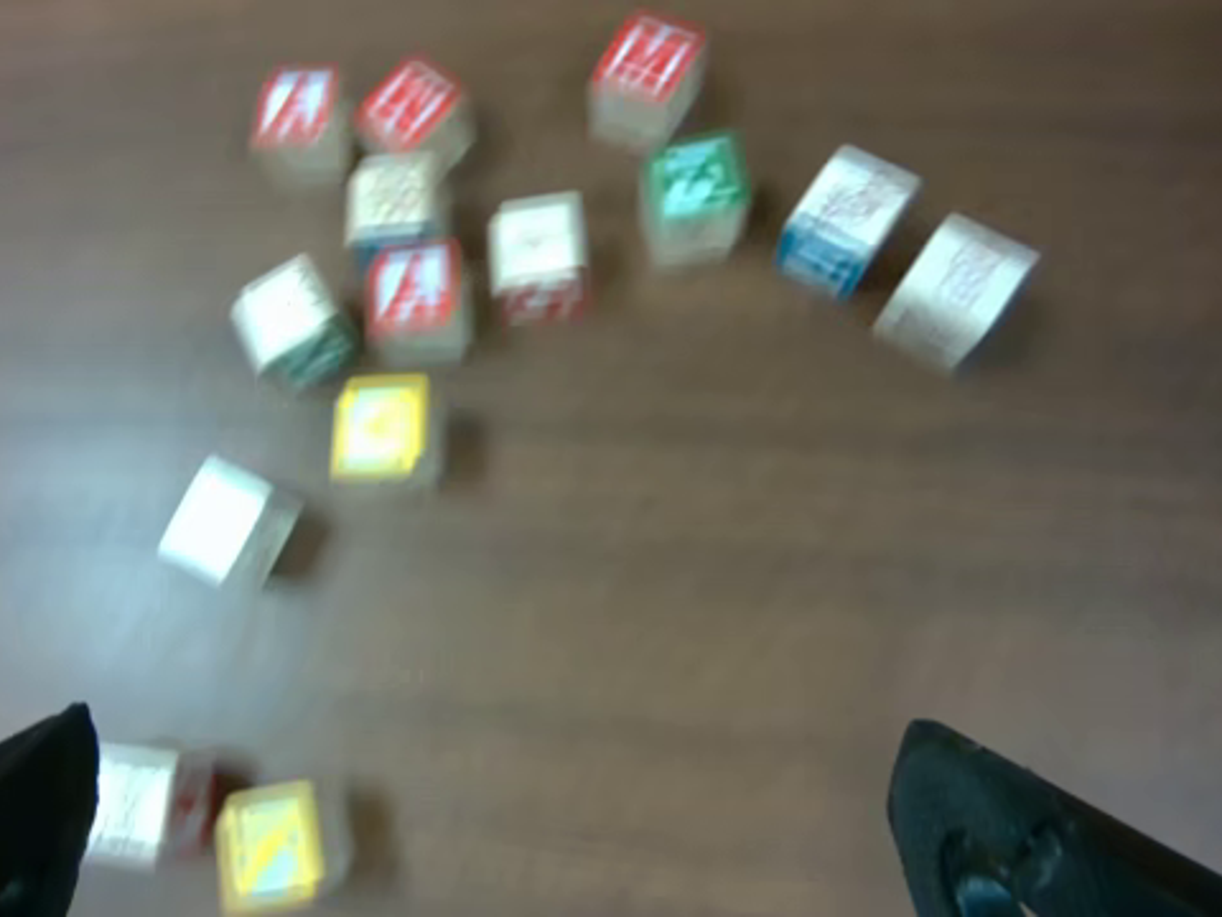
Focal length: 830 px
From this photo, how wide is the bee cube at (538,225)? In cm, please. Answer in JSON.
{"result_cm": 3.4}
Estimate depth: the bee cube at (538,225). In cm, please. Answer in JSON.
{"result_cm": 29.3}
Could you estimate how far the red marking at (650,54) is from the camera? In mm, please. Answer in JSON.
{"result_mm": 303}
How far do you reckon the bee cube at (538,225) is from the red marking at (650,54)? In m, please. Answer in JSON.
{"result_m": 0.079}
